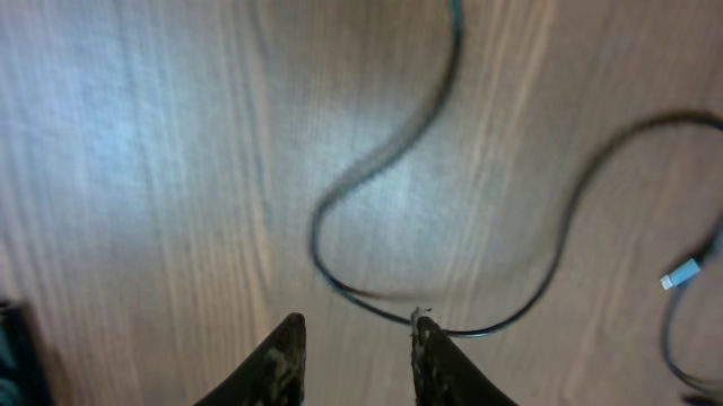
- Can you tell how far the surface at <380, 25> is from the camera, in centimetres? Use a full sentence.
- The distance from the camera to the surface at <380, 25> is 21.4 centimetres.
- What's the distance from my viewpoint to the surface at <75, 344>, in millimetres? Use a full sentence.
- Measured from the camera, the surface at <75, 344> is 318 millimetres away.
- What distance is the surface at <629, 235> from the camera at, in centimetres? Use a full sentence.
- In this image, the depth of the surface at <629, 235> is roughly 27.3 centimetres.
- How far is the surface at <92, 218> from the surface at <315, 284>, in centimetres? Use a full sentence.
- The distance of the surface at <92, 218> from the surface at <315, 284> is about 17.2 centimetres.
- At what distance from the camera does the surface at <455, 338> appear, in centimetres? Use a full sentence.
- The surface at <455, 338> appears at a camera distance of 31.4 centimetres.
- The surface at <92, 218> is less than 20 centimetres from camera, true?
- No.
